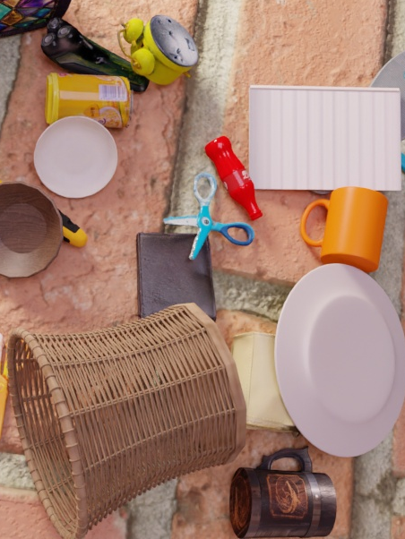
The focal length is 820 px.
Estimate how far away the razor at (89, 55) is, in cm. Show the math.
Opposite edges: (46, 25), (146, 89)
Actual size across the view ≈ 15.4 cm
Apparent size = √((146 − 46)² + (89 − 25)²) = 119 px
Depth = focal length × actual size / apparent size = 820 × 15.4 / 119 = 106.1 cm
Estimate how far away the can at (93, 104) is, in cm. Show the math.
Opposite edges: (45, 98), (131, 103)
Actual size across the view ≈ 11.0 cm
Apparent size = √((131 − 45)² + (103 − 98)²) = 86 px
Depth = focal length × actual size / apparent size = 820 × 11.0 / 86 = 104.9 cm
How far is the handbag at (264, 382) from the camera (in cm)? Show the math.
Opposite edges: (250, 331), (273, 431)
Actual size across the view ≈ 12.6 cm
Apparent size = √((273 − 250)² + (431 − 331)²) = 103 px
Depth = focal length × actual size / apparent size = 820 × 12.6 / 103 = 100.3 cm
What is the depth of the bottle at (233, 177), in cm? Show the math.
Opposite edges: (213, 139), (258, 218)
Actual size across the view ≈ 12.2 cm
Apparent size = √((258 − 213)² + (218 − 139)²) = 91 px
Depth = focal length × actual size / apparent size = 820 × 12.2 / 91 = 109.9 cm
